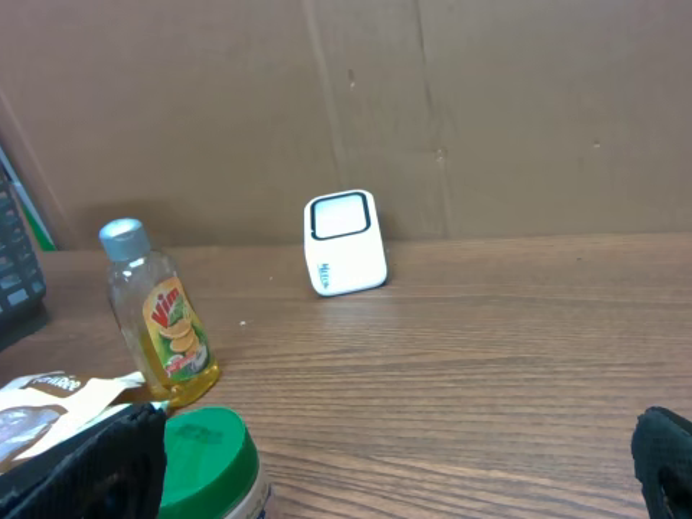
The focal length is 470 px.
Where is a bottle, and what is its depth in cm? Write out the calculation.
Location: (160, 325)
Opposite edges: (113, 221), (193, 399)
Size in pixels = √((193 - 113)² + (399 - 221)²) = 195 px
Real size ≈ 16.6 cm
Distance from the camera = focal length × real size / size in pixels = 470 × 16.6 / 195 = 40.0 cm
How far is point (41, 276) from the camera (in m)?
0.60
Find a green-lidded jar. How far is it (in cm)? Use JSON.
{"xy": [215, 489], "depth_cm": 22.5}
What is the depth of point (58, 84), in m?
0.76
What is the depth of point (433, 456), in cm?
31.9
